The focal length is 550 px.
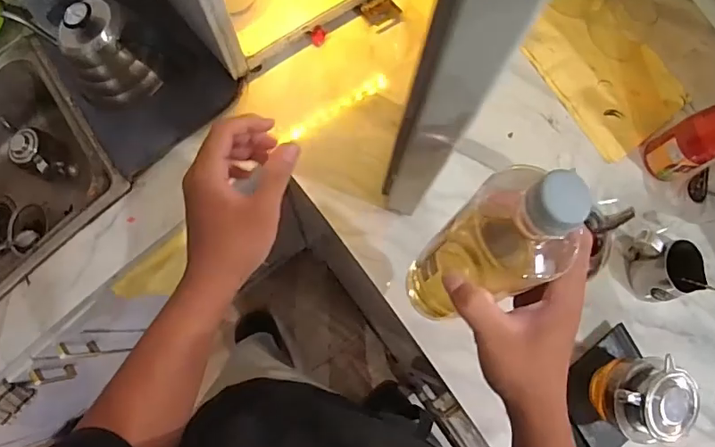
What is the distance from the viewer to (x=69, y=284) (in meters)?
0.637

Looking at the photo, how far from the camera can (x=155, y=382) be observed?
0.384 metres

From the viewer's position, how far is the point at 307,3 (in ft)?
2.233

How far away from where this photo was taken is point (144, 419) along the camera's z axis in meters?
0.372

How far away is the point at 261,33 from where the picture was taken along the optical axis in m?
0.666

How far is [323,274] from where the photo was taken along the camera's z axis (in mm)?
1407

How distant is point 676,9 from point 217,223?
679mm

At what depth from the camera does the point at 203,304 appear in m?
0.407

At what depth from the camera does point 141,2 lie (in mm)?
650

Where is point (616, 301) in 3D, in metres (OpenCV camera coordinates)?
(0.341, 0.089, 0.658)

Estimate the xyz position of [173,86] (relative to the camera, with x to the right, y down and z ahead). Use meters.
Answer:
(-0.233, -0.186, 0.677)

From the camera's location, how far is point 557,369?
0.348 m

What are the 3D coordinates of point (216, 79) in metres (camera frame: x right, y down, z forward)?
(-0.177, -0.191, 0.678)
